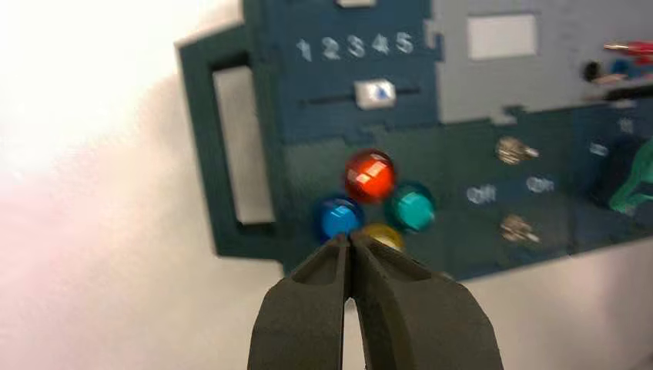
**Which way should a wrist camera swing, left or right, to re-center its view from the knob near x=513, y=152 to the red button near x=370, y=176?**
left

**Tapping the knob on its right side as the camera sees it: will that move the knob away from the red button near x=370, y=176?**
no

